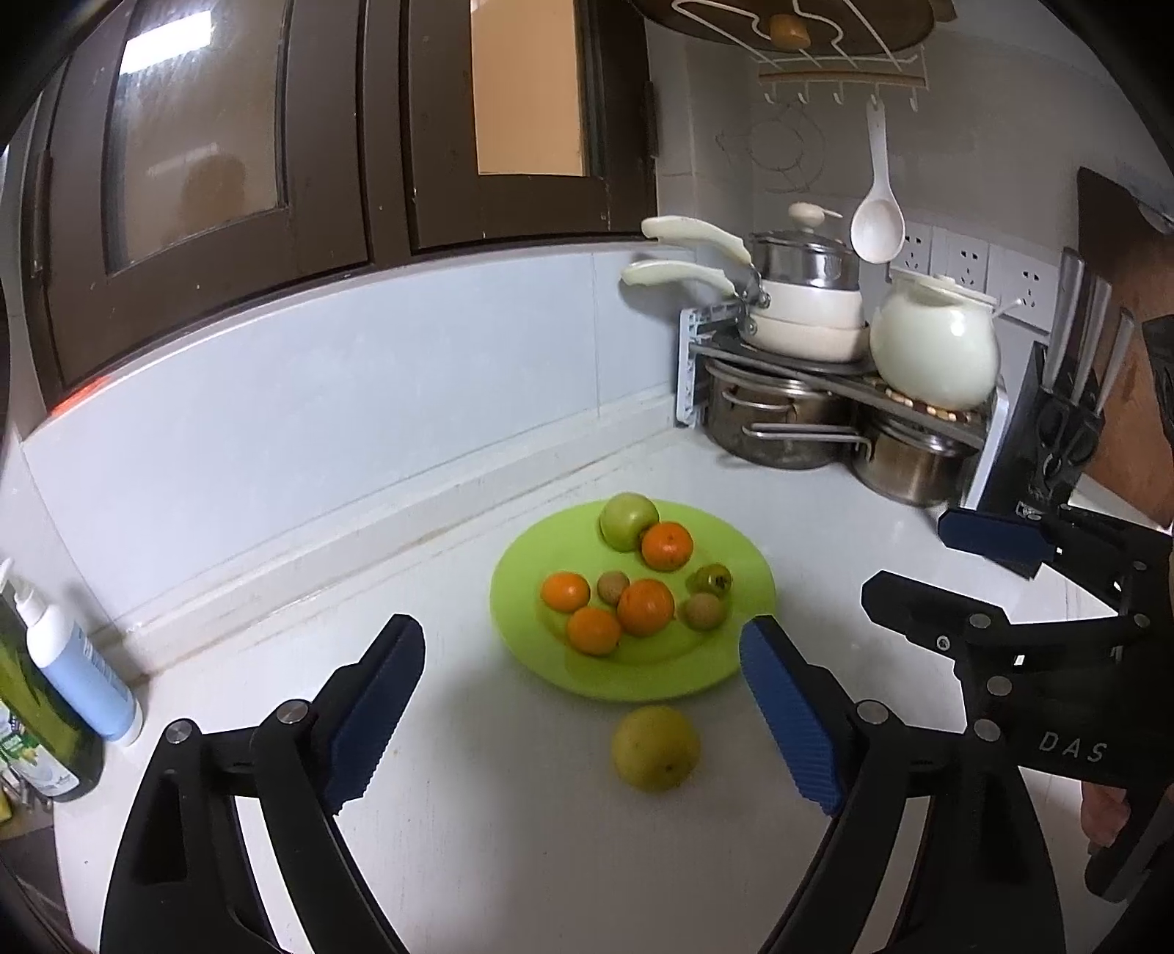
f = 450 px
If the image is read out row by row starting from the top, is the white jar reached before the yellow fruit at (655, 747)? yes
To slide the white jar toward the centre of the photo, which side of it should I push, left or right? right
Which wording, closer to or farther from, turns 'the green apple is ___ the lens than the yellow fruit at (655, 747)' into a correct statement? farther from
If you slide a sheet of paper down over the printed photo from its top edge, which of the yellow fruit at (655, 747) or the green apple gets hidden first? the green apple
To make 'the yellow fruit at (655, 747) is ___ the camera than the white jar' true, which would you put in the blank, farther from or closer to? closer to
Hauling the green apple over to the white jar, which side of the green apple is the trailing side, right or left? left
